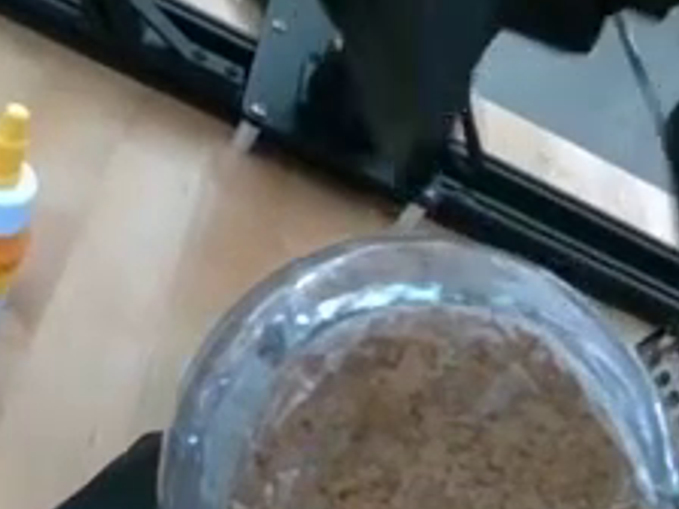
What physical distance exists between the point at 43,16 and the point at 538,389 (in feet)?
1.701

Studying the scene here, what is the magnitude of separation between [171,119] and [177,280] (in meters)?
0.126

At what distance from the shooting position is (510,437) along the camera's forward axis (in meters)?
0.067

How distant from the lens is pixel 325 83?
58.7cm

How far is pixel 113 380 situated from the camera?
15.34 inches

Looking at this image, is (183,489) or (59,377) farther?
(59,377)

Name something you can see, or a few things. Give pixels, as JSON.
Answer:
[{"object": "clear jar", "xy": [422, 486]}]

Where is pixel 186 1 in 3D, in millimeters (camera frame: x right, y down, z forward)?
(-93, -151, 598)

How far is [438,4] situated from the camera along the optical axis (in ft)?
0.416

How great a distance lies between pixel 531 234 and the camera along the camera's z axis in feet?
2.011

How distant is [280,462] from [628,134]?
3.305m

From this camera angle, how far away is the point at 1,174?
0.295 metres

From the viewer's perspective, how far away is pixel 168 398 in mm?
397

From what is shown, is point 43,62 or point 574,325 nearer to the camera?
point 574,325

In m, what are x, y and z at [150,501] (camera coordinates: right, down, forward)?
(-0.017, 0.022, 0.084)

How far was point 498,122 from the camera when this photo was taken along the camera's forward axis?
0.745 metres

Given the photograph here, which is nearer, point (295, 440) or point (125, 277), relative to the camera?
point (295, 440)
